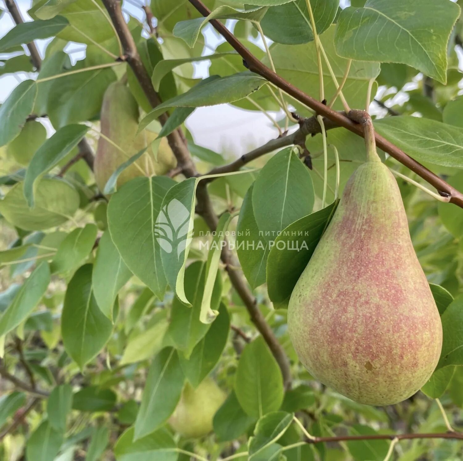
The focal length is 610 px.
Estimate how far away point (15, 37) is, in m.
0.33
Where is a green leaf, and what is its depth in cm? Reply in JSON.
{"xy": [211, 93], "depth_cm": 26.9}
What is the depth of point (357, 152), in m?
0.31
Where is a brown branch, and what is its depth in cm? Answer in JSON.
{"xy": [274, 144], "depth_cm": 31.0}
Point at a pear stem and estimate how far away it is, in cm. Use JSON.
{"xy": [366, 132], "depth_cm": 26.0}
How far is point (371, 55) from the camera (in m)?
0.23
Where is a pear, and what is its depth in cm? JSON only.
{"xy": [367, 299], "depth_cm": 24.1}
